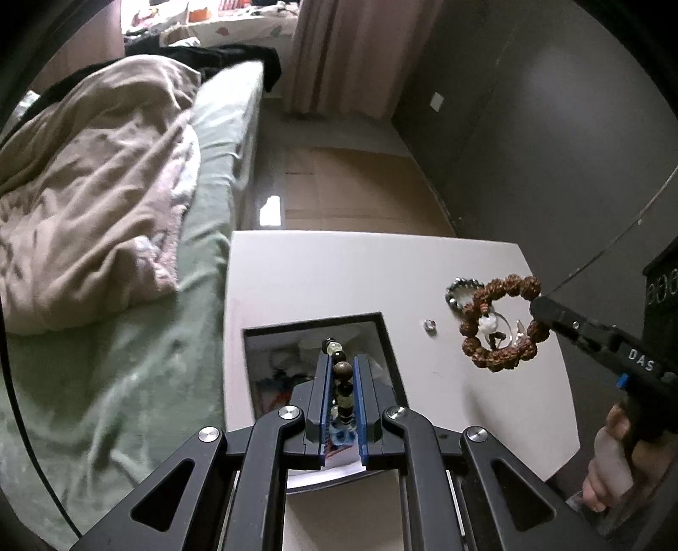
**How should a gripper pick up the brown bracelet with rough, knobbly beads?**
Close gently on a few of the beads and lift slowly so the string isn't strained.

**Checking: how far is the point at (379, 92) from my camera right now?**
The point at (379, 92) sits about 117.0 centimetres away.

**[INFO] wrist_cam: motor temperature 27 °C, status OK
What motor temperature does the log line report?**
The log line reports a motor temperature of 27 °C.

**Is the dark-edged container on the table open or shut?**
Open at the top

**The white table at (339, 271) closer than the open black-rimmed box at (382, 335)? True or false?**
false

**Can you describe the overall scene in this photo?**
A white table stands beside a bed with a green sheet and a rumpled pinkish-beige blanket. Beaded bracelets and an open container are at the table, with two gripper arms reaching in from the bottom and another gripper held by a hand on the right. A dark grey wall and a pinkish curtain are in the background.

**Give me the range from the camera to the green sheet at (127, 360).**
I'd say 18.2 centimetres.

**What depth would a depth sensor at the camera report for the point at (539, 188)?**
Around 57.3 centimetres.

